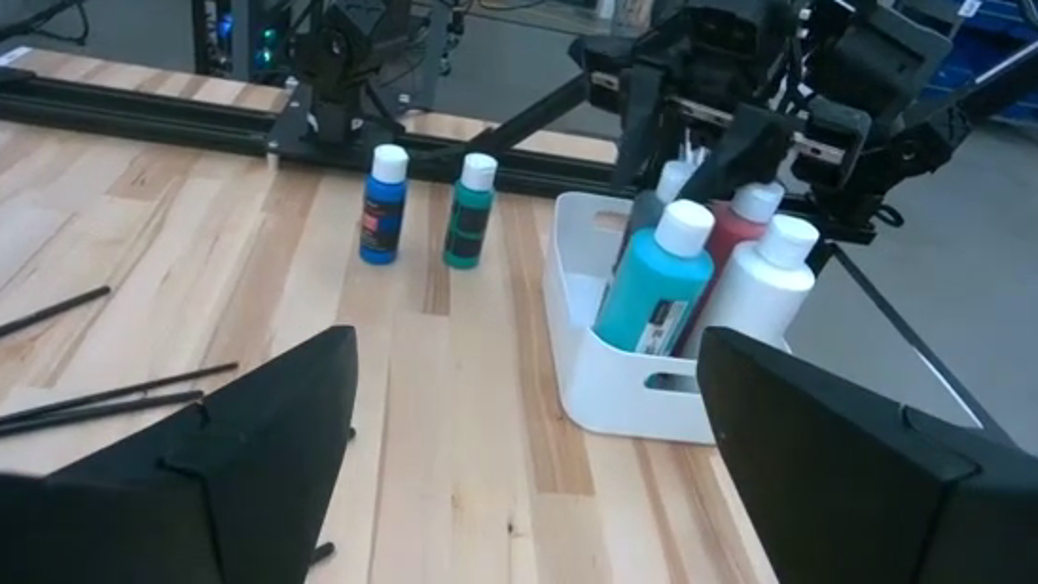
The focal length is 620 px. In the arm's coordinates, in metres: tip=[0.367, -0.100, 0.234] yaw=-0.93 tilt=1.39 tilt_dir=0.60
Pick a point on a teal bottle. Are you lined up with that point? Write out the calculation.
Teal bottle: pixel (656, 281)
Going straight down, the gripper lands: below the image
Offset right in the image ≈ 0.107 m
Offset up in the image ≈ 0.205 m
Image right, in the arm's axes = (cos(yaw), sin(yaw)) = (cos(-0.93), sin(-0.93)) = (0.598, -0.802)
Image up, in the arm's axes = (-sin(yaw), cos(yaw)) = (0.802, 0.598)
Move = offset right × image right + offset up × image up = 0.107 × (0.598, -0.802) + 0.205 × (0.802, 0.598) = (0.228, 0.037) m
Target = tip + move = (0.367, -0.100) + (0.228, 0.037) = (0.595, -0.063) m
Length of the move = √(0.228² + 0.037²) = 0.231 m
Lined up (within 0.02 m)? 0.231 ≥ 0.02, so no
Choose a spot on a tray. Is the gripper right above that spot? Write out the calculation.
Tray: pixel (622, 399)
Going straight down, the gripper lands: below the image
Offset right in the image ≈ 0.114 m
Offset up in the image ≈ 0.205 m
Image right, in the arm's axes = (cos(yaw), sin(yaw)) = (cos(-0.93), sin(-0.93)) = (0.598, -0.802)
Image up, in the arm's axes = (-sin(yaw), cos(yaw)) = (0.802, 0.598)
Move = offset right × image right + offset up × image up = 0.114 × (0.598, -0.802) + 0.205 × (0.802, 0.598) = (0.233, 0.031) m
Target = tip + move = (0.367, -0.100) + (0.233, 0.031) = (0.600, -0.069) m
Length of the move = √(0.233² + 0.031²) = 0.235 m
Lined up (within 0.02 m)? 0.235 ≥ 0.02, so no
